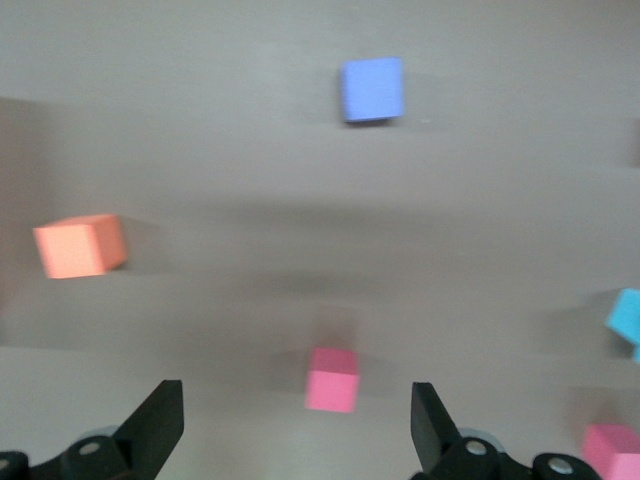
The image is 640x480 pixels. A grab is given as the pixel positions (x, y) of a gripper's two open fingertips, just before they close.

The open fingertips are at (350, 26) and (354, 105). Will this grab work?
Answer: No

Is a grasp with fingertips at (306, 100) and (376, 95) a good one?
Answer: No

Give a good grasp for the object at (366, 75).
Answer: [[334, 95], [404, 90]]

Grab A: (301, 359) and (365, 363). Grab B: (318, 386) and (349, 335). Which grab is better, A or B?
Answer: A

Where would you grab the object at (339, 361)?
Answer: [[302, 376], [359, 381]]

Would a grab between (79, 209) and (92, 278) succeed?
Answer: Yes

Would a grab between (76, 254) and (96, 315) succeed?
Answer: No

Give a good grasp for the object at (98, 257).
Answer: [[74, 211], [94, 277]]

